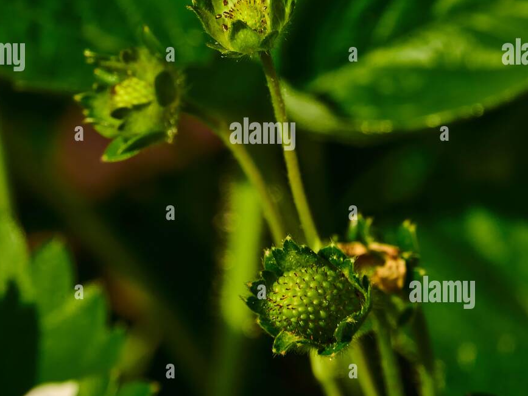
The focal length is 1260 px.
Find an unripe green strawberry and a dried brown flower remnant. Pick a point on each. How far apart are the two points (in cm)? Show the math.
Unripe green strawberry: at (133, 99), depth ≈ 14.1 cm
Dried brown flower remnant: at (379, 264), depth ≈ 13.8 cm
Difference in the image plane ≈ 3.3 cm
Depth difference = 14.1 - 13.8 = 0.3 cm
Total distance = √(difference in the image plane² + depth difference²) = √(3.3² + 0.3²) = 3.3 cm
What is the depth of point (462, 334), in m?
0.199
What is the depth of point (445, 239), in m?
0.212
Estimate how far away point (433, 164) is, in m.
0.220
